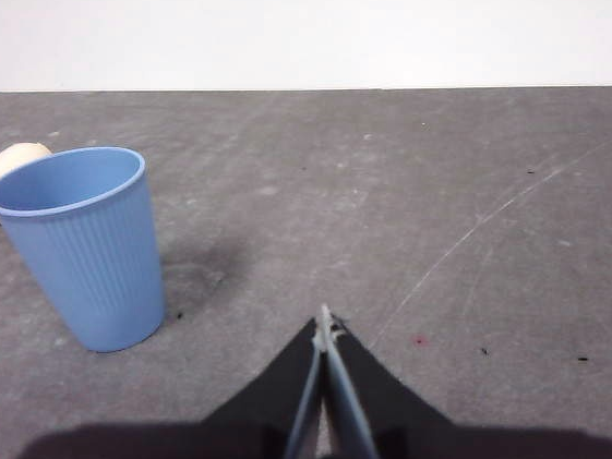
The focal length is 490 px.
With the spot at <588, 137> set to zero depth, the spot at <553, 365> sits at -25.1cm.
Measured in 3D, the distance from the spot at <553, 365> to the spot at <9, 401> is 30.7cm.
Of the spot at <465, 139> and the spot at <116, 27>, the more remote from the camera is the spot at <116, 27>.
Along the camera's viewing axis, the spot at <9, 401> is 28.5cm out.
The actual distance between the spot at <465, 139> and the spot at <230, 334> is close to 36.5cm.
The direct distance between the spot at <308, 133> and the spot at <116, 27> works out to 38.5cm.
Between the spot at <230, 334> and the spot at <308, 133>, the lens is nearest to the spot at <230, 334>.
